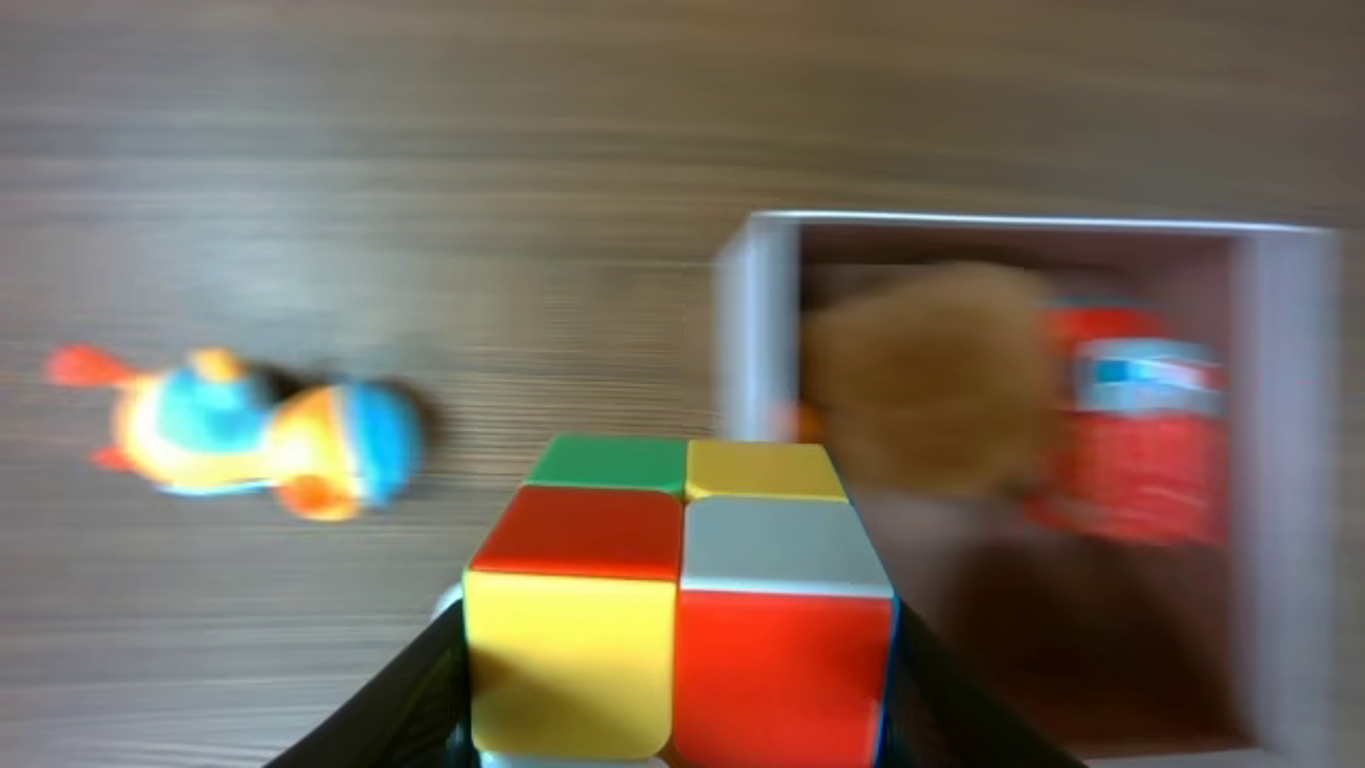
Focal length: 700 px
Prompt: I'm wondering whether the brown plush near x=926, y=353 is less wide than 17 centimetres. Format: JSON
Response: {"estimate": true}

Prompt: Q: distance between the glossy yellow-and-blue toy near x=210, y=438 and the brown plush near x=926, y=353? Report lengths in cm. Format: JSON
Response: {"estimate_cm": 26.1}

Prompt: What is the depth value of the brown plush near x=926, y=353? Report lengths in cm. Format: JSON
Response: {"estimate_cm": 24.3}

